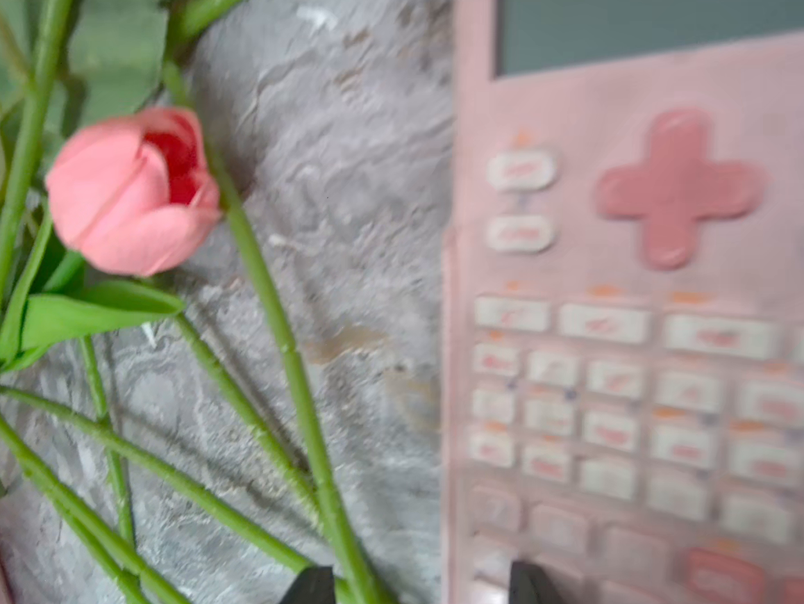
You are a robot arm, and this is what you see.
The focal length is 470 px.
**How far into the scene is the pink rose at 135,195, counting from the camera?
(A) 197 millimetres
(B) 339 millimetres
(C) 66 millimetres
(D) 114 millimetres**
D

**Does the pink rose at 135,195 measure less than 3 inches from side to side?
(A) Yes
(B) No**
A

